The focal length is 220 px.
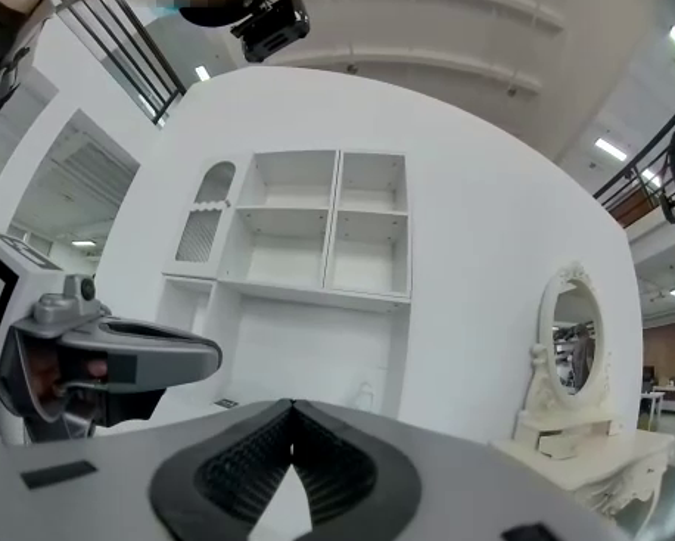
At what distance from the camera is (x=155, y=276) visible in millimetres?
1042

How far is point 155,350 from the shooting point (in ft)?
0.318

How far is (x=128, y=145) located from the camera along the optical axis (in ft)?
4.219

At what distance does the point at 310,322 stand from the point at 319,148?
76.0 centimetres

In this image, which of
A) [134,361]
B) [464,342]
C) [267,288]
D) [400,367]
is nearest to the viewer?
[134,361]

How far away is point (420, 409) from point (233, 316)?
0.876 meters

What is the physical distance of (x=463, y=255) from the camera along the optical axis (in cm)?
100.9

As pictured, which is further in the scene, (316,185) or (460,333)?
(316,185)

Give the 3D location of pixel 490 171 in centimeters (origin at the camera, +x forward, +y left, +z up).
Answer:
(118.9, -90.9, 58.9)

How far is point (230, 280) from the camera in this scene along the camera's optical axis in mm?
734

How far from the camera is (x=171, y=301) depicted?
0.778 metres

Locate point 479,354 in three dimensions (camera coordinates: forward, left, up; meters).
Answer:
(0.857, -0.620, -0.340)

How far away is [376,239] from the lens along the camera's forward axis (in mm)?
991

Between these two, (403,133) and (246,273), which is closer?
(246,273)

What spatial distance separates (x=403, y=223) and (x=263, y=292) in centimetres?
60.6

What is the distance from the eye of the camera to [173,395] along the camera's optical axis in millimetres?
606

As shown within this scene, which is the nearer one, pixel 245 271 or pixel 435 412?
pixel 435 412

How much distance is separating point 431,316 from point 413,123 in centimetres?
122.8

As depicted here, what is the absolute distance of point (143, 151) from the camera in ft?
4.765

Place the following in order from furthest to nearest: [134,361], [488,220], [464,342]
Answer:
[488,220]
[464,342]
[134,361]

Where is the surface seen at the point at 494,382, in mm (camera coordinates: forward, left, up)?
(813, -694, -454)

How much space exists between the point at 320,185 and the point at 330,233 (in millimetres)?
470

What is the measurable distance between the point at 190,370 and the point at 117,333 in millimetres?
55
